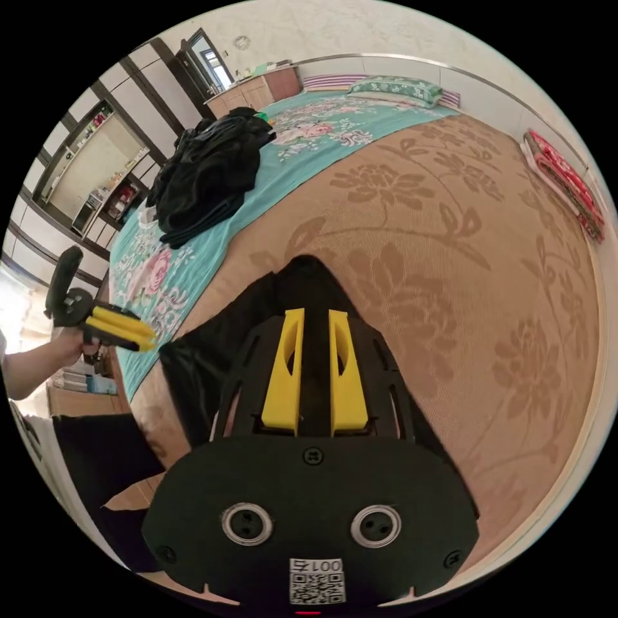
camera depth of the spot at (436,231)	8.7 inches
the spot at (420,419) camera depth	6.2 inches
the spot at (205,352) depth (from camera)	8.9 inches
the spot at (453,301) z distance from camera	7.4 inches
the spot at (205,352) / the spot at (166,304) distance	6.7 inches
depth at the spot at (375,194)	10.5 inches
